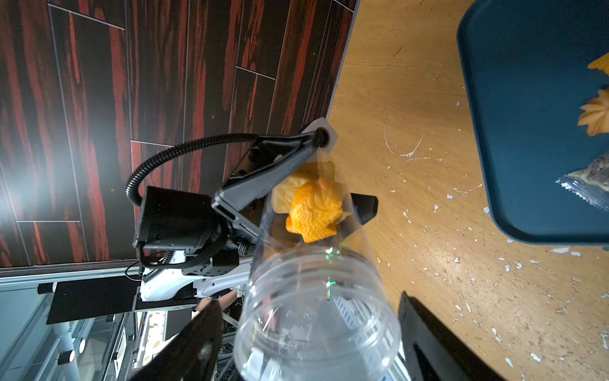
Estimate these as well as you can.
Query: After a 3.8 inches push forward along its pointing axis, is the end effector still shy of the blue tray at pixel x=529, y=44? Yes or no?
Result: yes
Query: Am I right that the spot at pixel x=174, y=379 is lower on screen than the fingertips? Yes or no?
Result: Yes.
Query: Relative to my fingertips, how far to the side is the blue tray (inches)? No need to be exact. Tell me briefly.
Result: Should be 10 inches right.
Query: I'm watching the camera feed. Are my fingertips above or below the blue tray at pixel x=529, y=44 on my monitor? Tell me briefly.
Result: The fingertips appear below the blue tray at pixel x=529, y=44 in the picture.
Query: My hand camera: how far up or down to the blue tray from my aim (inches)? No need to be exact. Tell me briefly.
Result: 5 inches up in the tool frame.
